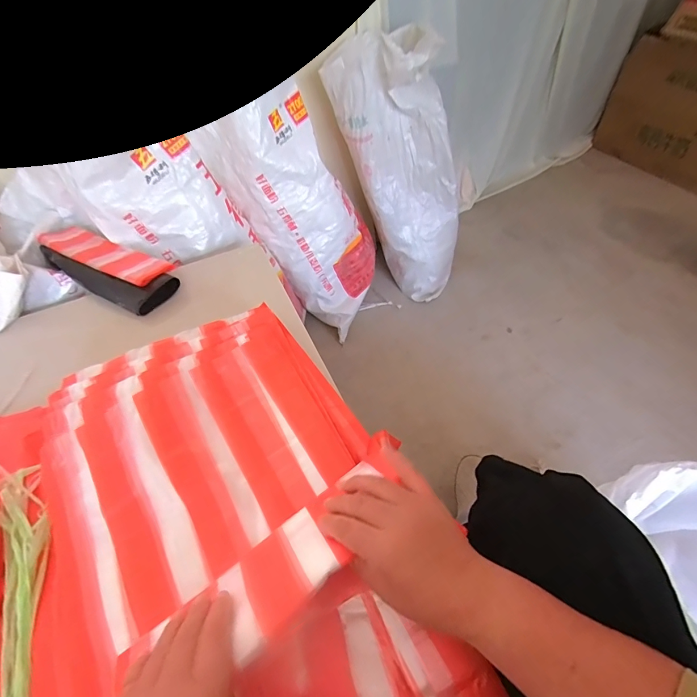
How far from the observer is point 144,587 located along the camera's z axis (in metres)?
0.373

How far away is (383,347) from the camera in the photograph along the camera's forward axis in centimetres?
114.3

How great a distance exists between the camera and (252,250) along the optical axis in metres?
0.743

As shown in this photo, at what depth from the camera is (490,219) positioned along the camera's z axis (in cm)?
138.6

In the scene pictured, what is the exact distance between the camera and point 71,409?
1.486 feet

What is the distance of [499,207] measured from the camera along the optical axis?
4.647 feet

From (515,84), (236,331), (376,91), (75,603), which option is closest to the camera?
(75,603)

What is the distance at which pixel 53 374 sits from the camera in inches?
24.30

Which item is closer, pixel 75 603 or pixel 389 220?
pixel 75 603

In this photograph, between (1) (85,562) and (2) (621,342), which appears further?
(2) (621,342)

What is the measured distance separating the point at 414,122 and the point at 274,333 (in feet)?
2.221

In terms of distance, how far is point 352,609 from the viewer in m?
0.366

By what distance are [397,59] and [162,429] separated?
30.98 inches

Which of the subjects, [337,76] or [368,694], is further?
[337,76]

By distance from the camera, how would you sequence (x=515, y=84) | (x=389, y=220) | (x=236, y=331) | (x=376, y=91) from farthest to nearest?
(x=515, y=84), (x=389, y=220), (x=376, y=91), (x=236, y=331)

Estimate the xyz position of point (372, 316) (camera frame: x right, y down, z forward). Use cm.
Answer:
(7.4, -10.1, 120.1)

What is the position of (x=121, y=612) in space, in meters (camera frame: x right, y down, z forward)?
(-0.214, 0.250, 0.361)

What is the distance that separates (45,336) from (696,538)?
1127mm

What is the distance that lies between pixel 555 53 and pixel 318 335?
1.260 m

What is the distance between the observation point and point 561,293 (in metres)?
1.120

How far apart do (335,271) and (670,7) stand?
58.44 inches

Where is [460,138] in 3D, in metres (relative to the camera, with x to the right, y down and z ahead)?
(0.408, -0.766, 1.394)

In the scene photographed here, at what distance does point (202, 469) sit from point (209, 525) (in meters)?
0.060
